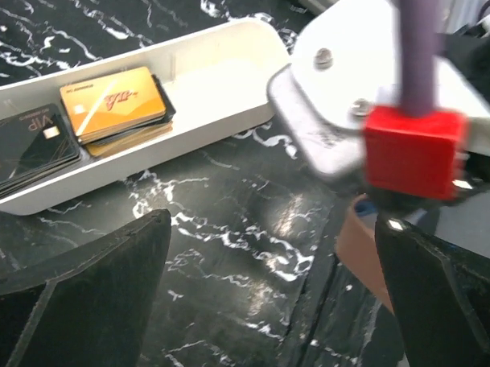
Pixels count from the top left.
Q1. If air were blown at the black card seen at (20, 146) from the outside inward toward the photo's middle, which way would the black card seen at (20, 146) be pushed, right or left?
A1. right

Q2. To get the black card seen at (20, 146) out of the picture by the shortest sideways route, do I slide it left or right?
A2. left

